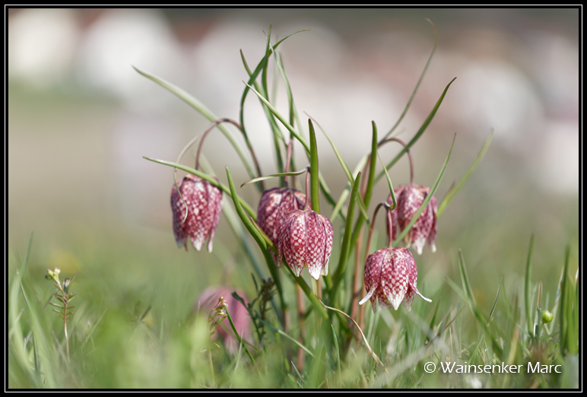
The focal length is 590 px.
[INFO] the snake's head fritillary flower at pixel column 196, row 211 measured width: 2.5 cm
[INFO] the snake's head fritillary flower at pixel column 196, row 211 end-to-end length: 3.7 cm
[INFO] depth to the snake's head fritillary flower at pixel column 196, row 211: 30.6 cm
